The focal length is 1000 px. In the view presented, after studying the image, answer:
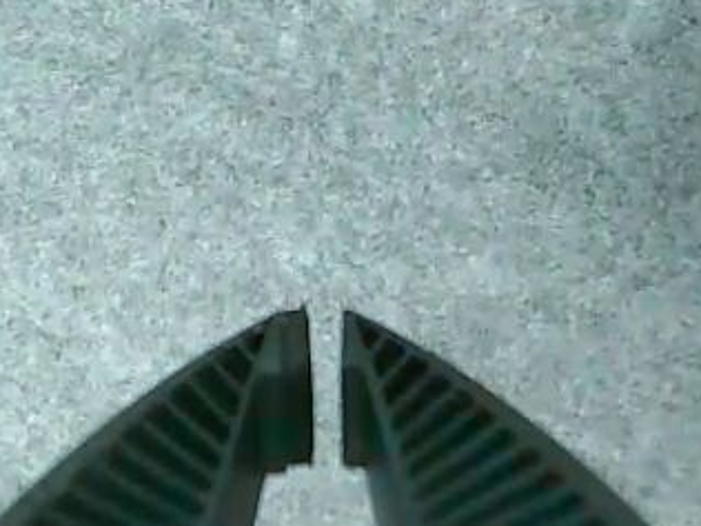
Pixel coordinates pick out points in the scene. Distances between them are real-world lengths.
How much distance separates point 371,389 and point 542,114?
155 millimetres

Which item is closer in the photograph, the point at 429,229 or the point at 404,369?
the point at 404,369

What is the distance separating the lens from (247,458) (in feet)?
0.373

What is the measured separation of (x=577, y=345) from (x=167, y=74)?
13.1cm

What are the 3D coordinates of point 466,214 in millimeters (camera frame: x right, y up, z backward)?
(31, 13, -263)

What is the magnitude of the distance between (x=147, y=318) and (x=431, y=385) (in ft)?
0.563

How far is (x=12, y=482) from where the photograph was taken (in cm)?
28.9

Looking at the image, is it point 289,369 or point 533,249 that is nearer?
point 289,369

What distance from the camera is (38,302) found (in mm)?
281

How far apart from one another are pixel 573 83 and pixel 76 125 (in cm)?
13.4

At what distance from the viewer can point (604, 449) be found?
0.266 meters

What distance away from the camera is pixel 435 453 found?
0.107 m

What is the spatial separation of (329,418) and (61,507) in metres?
0.179

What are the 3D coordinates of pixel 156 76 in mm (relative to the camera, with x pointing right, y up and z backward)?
(-53, 50, -269)

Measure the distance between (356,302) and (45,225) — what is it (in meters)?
0.088

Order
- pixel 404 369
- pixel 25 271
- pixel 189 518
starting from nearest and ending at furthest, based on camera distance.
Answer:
pixel 189 518 → pixel 404 369 → pixel 25 271

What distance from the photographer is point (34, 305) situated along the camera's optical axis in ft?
0.923

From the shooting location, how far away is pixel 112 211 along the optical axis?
0.902 feet

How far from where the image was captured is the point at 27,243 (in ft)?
0.916

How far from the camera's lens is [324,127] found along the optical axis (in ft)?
0.867

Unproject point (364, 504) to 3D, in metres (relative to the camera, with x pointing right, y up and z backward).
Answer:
(0.004, -0.065, -0.277)

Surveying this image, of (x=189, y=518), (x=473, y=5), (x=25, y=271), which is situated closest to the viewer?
(x=189, y=518)

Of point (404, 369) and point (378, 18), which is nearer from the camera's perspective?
point (404, 369)
